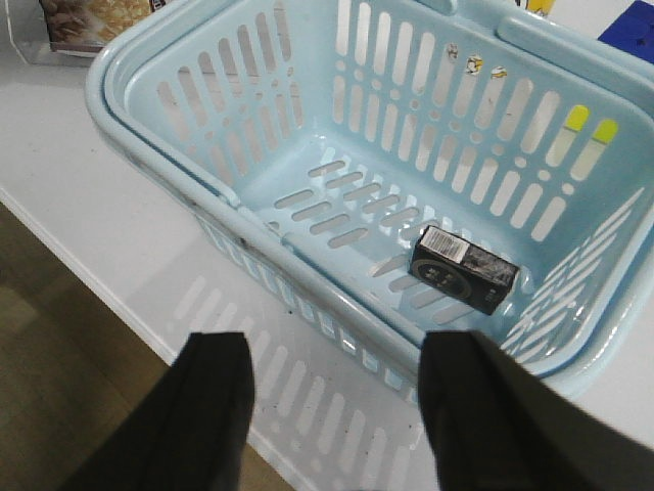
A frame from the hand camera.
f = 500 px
In the depth comparison of the point at (364, 135) and the point at (619, 258), the closer one is the point at (619, 258).
Of the point at (93, 394) and the point at (347, 237), the one in front from the camera's view is the point at (347, 237).
Looking through the camera, the point at (543, 108) is about 34 centimeters away.
